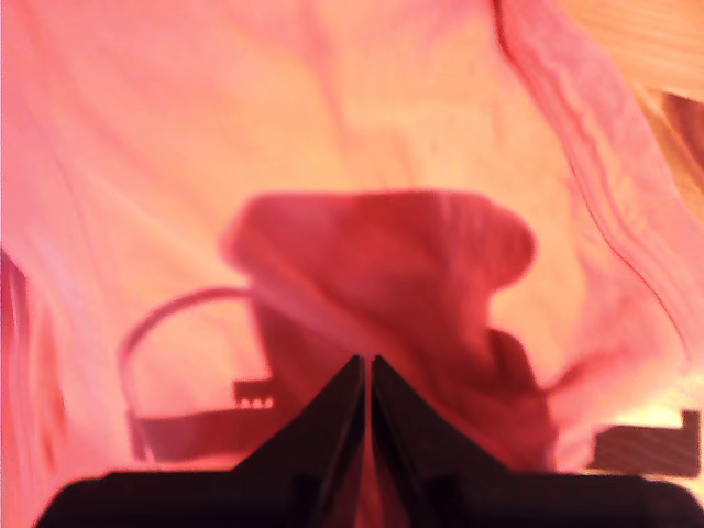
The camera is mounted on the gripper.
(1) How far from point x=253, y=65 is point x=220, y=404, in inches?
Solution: Somewhere around 4.9 in.
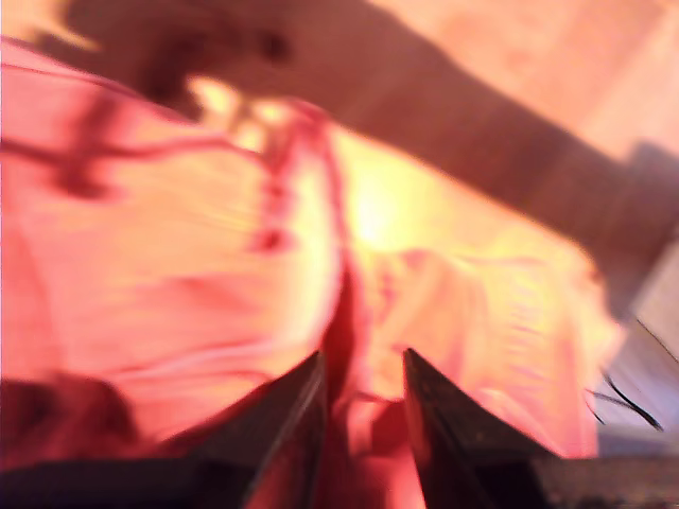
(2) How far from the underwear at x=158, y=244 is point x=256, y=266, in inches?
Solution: Somewhere around 1.4 in.
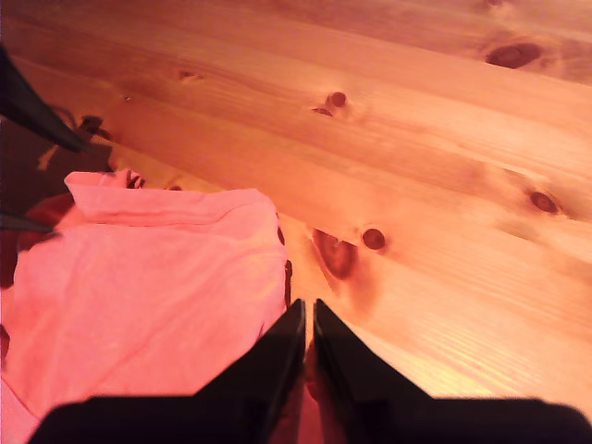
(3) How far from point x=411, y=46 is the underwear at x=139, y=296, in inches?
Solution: Somewhere around 11.6 in.
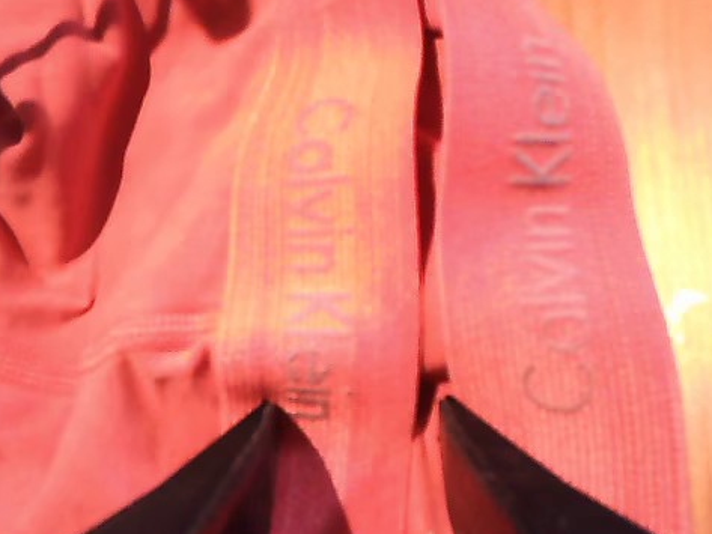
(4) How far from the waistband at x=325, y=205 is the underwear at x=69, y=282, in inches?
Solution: Somewhere around 3.3 in.
